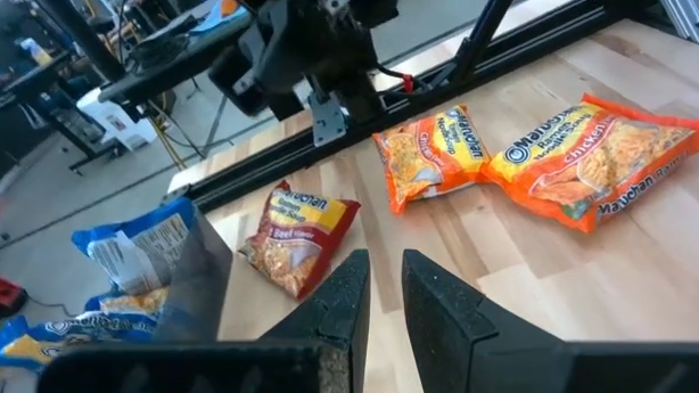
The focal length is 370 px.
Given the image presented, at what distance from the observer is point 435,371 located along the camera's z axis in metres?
0.076

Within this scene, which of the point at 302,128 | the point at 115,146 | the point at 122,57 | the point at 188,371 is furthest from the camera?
the point at 115,146

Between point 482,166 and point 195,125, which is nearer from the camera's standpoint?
point 482,166

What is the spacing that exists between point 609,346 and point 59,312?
2.918 meters

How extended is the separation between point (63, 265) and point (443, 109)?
3.120 metres

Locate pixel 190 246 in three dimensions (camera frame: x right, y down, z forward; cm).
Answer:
(-17.3, 5.5, 40.1)

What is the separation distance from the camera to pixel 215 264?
43.5 centimetres

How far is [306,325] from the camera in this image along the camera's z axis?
6.3cm

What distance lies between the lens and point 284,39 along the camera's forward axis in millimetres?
275

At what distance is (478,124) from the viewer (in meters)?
0.449

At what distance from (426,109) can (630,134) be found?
257 millimetres

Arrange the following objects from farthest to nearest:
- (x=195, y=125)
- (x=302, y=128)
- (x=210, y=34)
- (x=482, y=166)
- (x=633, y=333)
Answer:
(x=195, y=125) → (x=210, y=34) → (x=302, y=128) → (x=482, y=166) → (x=633, y=333)

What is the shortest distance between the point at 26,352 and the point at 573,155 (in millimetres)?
465

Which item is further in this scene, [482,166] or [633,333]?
[482,166]

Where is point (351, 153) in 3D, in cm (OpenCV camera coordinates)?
(0.2, -6.1, 52.2)

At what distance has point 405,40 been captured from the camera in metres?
2.995

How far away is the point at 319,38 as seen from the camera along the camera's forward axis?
291 mm

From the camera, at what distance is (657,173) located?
287 millimetres

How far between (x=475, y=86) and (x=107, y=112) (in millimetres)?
3862

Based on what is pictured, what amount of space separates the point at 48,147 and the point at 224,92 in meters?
5.933

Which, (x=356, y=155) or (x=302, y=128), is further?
(x=302, y=128)

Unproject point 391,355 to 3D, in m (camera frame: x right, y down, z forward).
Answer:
(0.033, 0.129, 0.295)

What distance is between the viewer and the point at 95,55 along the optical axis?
882 mm
